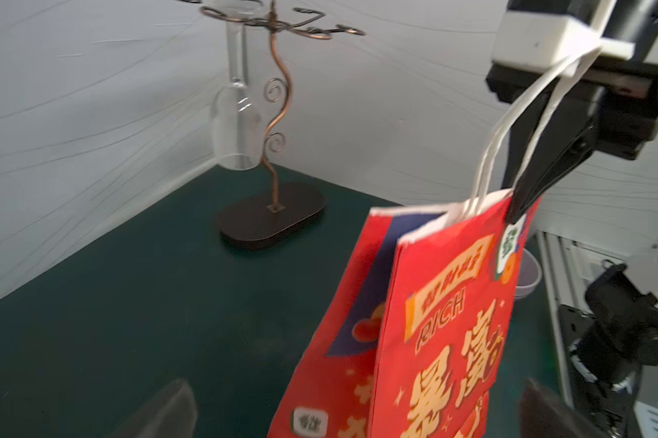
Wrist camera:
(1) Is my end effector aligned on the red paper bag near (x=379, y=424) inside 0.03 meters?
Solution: no
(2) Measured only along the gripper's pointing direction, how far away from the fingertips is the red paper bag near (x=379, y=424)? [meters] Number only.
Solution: 0.038
